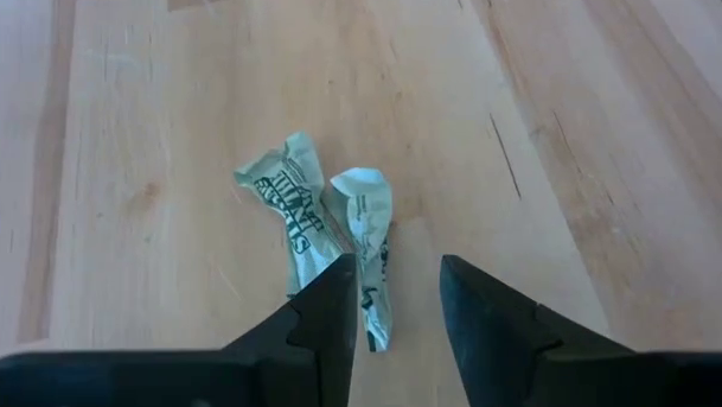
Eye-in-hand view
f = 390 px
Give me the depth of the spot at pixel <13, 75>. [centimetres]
16.8 centimetres
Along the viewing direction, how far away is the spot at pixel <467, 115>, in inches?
5.8 inches
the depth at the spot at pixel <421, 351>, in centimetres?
11.7 centimetres
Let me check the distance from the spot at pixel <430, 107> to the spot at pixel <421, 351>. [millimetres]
89 millimetres
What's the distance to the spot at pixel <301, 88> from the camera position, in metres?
0.156 metres
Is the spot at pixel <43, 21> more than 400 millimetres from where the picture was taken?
no
